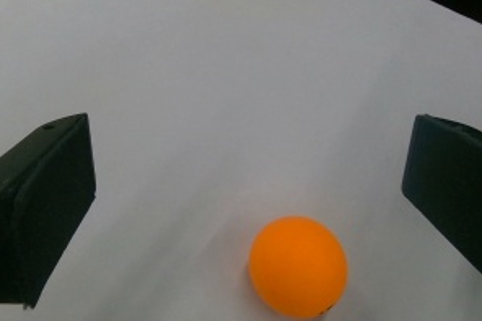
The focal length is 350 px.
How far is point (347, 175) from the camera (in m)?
0.202
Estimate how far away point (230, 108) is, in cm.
21.6
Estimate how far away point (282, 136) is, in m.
0.210
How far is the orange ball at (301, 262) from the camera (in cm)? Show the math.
Real size ≈ 3.9 cm
Endpoints: (263, 301), (331, 233)
Apparent size = √((331 − 263)² + (301 − 233)²) = 96 px
Depth = focal length × real size / apparent size = 350 × 3.9 / 96 = 14.2 cm
